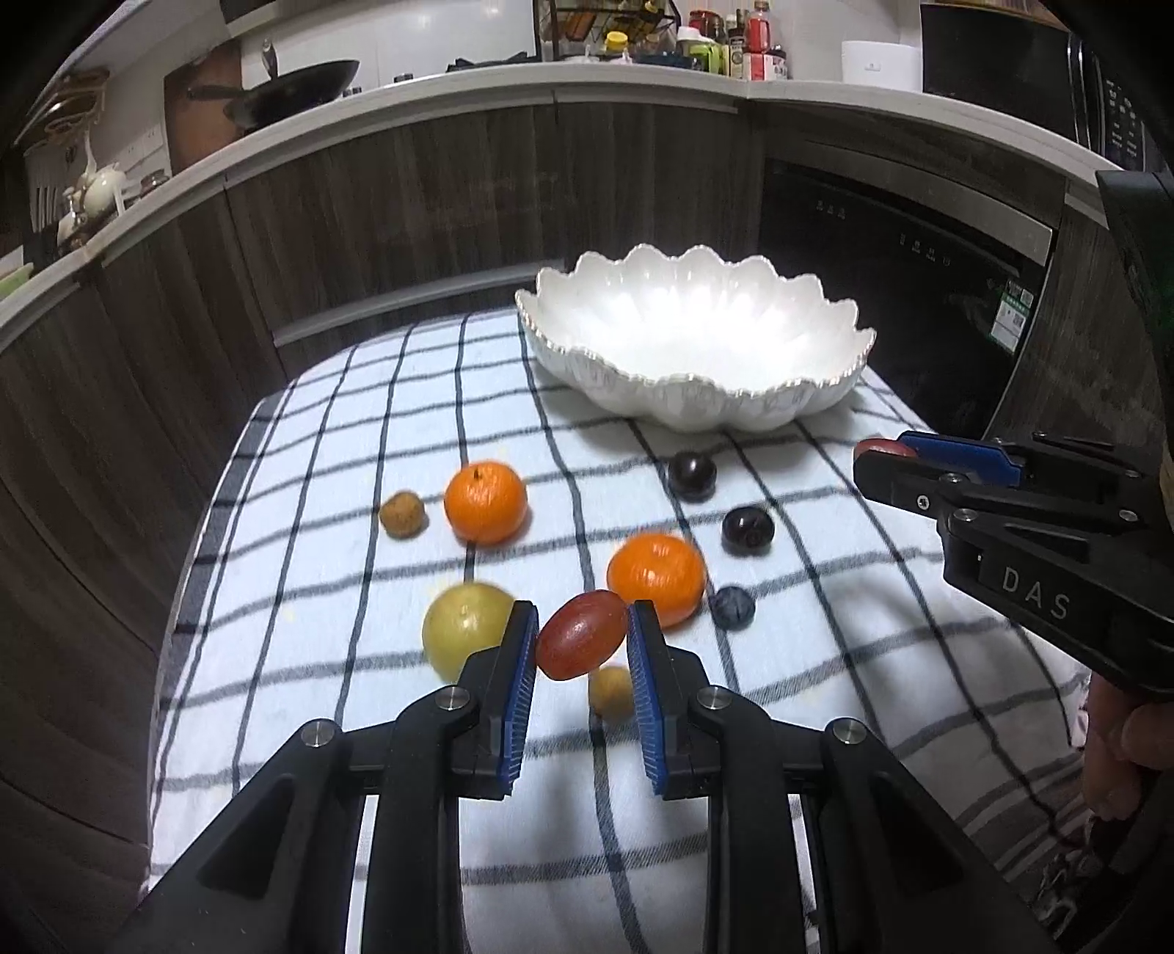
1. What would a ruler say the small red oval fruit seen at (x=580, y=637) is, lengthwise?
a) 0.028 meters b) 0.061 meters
a) 0.028 meters
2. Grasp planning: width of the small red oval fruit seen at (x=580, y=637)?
0.018 meters
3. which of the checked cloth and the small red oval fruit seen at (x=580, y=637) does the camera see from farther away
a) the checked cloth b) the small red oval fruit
a) the checked cloth
